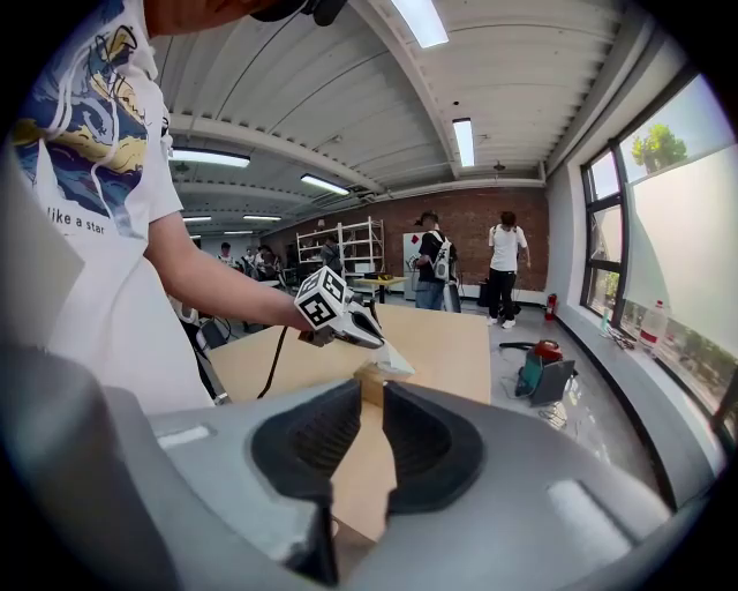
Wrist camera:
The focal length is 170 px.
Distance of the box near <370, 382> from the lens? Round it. 0.4m
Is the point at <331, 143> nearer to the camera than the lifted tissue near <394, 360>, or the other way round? The lifted tissue near <394, 360>
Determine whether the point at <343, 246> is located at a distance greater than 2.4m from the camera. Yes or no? Yes
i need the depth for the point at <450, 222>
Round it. 3.5m
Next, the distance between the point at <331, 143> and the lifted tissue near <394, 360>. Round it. 3.1m
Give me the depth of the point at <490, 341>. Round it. 2.0m
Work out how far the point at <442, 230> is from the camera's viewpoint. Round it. 3.7m
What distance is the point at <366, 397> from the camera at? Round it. 0.4m
